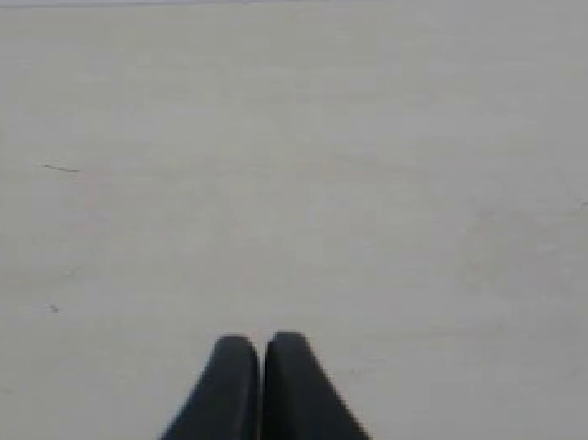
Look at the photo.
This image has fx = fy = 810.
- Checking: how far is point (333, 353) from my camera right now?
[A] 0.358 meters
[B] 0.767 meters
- A
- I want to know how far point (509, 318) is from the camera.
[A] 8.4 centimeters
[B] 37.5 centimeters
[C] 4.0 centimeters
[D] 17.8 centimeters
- B
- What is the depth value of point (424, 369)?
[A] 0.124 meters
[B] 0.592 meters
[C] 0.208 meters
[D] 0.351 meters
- D
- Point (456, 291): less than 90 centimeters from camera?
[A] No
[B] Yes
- B
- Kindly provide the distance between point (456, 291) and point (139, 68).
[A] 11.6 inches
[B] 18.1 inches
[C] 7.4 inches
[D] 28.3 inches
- A
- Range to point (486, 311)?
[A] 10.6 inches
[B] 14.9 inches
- B
